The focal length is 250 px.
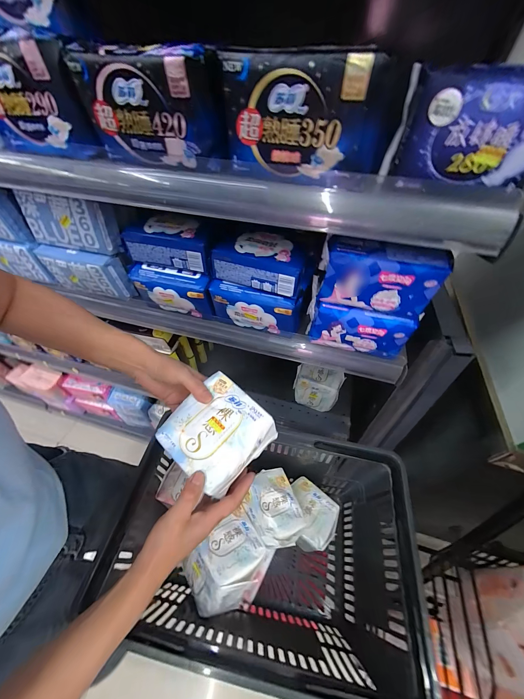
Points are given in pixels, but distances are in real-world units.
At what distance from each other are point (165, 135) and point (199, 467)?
37.4 centimetres

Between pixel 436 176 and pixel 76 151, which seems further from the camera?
pixel 76 151

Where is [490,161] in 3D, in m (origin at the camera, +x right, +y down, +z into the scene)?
(0.208, -0.172, 0.230)

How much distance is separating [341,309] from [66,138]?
1.370 feet

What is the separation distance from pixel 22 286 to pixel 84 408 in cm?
86.8

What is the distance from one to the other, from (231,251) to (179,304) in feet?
0.476

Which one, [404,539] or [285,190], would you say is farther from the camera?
[404,539]

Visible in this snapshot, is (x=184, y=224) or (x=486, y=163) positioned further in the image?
(x=184, y=224)

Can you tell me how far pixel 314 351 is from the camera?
1.512ft

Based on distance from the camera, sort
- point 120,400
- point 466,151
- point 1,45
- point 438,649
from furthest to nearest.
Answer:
1. point 120,400
2. point 438,649
3. point 1,45
4. point 466,151

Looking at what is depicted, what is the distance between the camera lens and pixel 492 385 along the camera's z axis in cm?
46.7

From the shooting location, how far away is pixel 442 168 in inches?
9.57

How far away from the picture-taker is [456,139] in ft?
0.740

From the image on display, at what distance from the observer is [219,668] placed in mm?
311

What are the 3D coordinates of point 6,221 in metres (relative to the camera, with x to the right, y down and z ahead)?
(-0.450, -0.226, 0.444)

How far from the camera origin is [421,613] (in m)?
0.351

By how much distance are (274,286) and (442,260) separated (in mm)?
215

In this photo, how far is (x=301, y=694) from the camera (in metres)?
0.299

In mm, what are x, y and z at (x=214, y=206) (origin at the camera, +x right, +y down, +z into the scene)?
(-59, -175, 309)

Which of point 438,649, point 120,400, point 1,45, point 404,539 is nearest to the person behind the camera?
point 1,45

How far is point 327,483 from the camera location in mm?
605

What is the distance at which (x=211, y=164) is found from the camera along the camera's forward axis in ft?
0.963

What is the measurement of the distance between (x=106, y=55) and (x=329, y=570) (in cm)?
88.0
